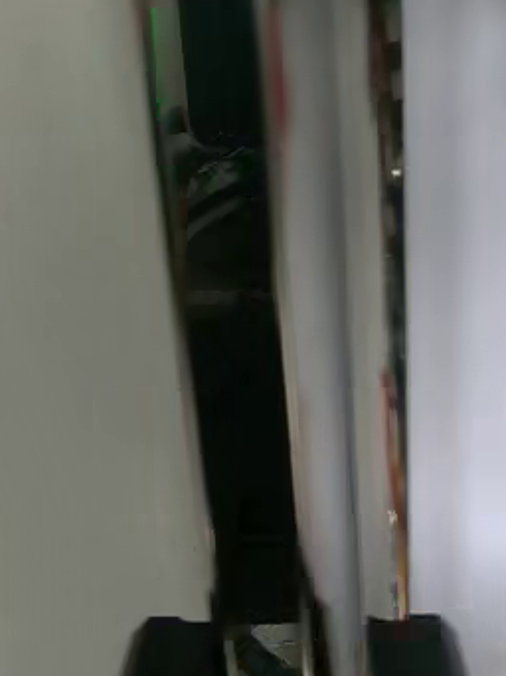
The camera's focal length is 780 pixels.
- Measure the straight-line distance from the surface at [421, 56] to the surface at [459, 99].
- 0.7 cm
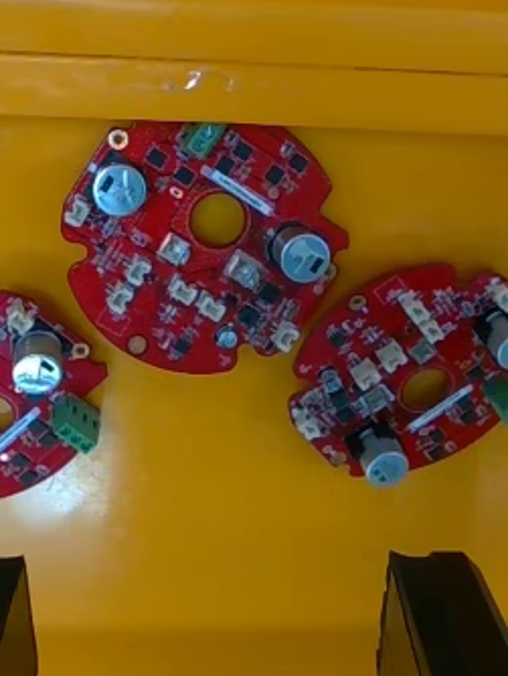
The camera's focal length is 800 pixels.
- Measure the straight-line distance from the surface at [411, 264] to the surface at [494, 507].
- 11.7 cm
